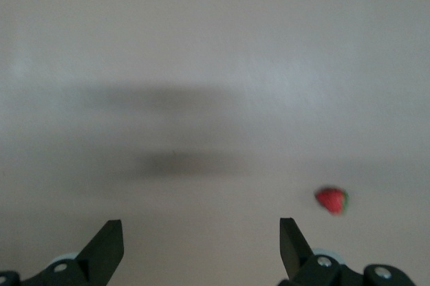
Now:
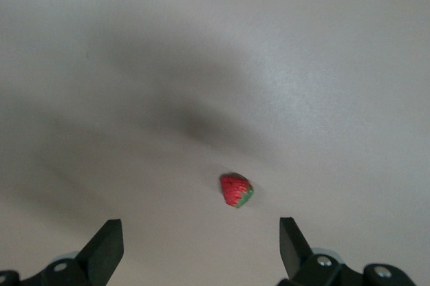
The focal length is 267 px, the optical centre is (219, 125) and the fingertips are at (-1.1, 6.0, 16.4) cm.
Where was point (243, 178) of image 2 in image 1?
[334, 188]
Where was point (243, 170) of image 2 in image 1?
[330, 180]
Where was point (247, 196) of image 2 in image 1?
[345, 201]
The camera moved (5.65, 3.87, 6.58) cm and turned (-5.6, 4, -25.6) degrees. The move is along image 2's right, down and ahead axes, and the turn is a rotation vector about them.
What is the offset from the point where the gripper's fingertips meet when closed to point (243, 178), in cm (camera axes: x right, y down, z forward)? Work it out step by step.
Match in image 1: (334, 188)
Lens distortion: small
Corrected for the turn = (334, 188) rotated by (5.6, -4, 25.6) degrees = (280, 198)
Parallax in x = 280 - 243 = 37 px
Pixels from centre = 280 - 219 = 61 px
Depth = (focal length · move right - pixels from centre · move ahead) / parallax = (267 · 5.65 - 61 · 6.58) / 37 = (1508.55 - 401.38) / 37 = 1107.17 / 37 = 29.9 cm
Right of the camera = (x - centre x) · depth / focal length = (243 - 219) · 29.9 / 267 = 2.7 cm
Down from the camera = (y - centre y) · depth / focal length = (178 - 125) · 29.9 / 267 = 5.9 cm
From the fingertips = (right, down, depth) - fingertips = (2.7, 5.9, 29.9) - (-1.1, 6.0, 16.4) = (3.8, -0.1, 13.5) cm
Would closing now pinch that exact spot? no
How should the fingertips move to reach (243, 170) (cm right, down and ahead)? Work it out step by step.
Match in image 1: (330, 180)
Lens distortion: small
Corrected for the turn = (330, 180) rotated by (5.6, -4, 25.6) degrees = (280, 190)
Parallax in x = 280 - 243 = 37 px
Pixels from centre = 280 - 219 = 61 px
Depth = (focal length · move right - pixels from centre · move ahead) / parallax = (267 · 5.65 - 61 · 6.58) / 37 = (1508.55 - 401.38) / 37 = 1107.17 / 37 = 29.9 cm
Right of the camera = (x - centre x) · depth / focal length = (243 - 219) · 29.9 / 267 = 2.7 cm
Down from the camera = (y - centre y) · depth / focal length = (170 - 125) · 29.9 / 267 = 5.0 cm
From the fingertips = (right, down, depth) - fingertips = (2.7, 5.0, 29.9) - (-1.1, 6.0, 16.4) = (3.8, -1.0, 13.5) cm
Would closing now pinch that exact spot? no
